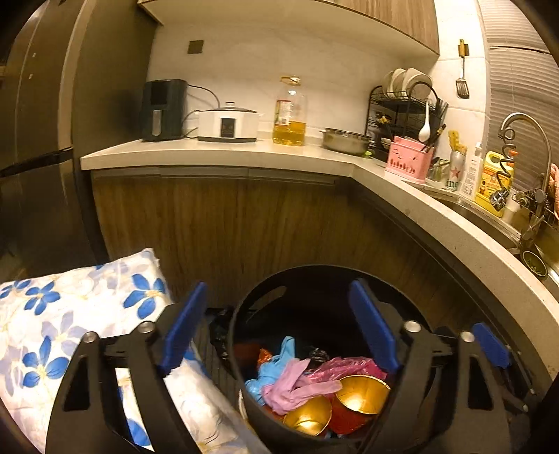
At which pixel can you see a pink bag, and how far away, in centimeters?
(349, 365), 26.6 centimeters

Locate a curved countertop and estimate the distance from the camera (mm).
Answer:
(436, 217), 314 mm

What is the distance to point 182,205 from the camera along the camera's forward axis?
664 millimetres

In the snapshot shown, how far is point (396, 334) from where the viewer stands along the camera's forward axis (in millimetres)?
69

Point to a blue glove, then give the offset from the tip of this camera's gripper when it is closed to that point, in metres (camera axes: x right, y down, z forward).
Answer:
(275, 363), offset (-0.003, 0.157, 0.134)

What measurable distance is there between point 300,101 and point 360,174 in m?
0.505

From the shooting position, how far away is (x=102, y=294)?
257mm

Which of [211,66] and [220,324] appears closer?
[220,324]

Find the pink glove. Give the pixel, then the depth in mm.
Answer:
[284, 390], 210 mm

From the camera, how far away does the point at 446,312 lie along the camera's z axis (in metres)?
0.285

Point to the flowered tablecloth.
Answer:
(70, 314)

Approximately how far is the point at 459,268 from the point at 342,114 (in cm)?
109.2

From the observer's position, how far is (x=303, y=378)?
23.5 cm

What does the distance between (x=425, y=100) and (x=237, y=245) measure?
3.637 feet

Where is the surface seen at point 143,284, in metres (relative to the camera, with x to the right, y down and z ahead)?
(-0.223, 0.093, 0.299)

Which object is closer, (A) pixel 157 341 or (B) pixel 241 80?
(A) pixel 157 341

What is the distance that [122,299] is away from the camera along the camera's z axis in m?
0.262

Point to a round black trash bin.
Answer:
[241,335]

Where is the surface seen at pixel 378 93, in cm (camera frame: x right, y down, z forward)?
(57.5, -77.4, 96.6)

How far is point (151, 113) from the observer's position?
71.5cm

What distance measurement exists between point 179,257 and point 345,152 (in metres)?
0.872

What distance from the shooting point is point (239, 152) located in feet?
1.969

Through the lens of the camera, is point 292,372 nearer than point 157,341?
No
